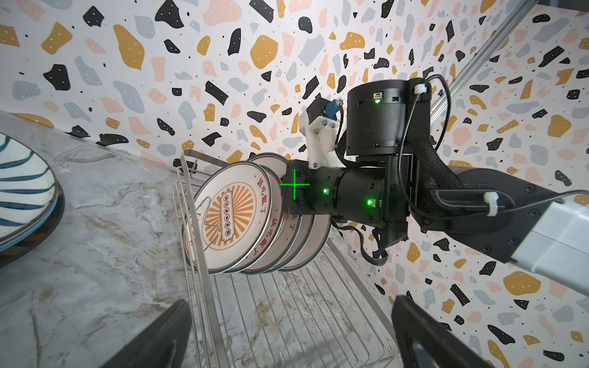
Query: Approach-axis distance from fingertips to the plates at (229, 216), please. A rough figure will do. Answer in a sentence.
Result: For the fingertips to be even with the plates at (229, 216), the arm must advance 222 millimeters.
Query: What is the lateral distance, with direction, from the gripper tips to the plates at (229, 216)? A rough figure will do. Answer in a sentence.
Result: The sideways correction needed to align the end effector with the plates at (229, 216) is 96 millimeters left.
